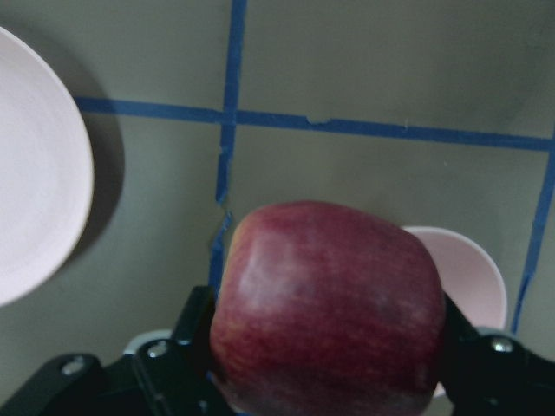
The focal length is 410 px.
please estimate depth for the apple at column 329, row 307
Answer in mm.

113mm

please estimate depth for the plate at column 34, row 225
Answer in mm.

279mm

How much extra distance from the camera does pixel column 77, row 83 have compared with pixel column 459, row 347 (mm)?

156mm

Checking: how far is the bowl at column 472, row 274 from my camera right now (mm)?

282mm

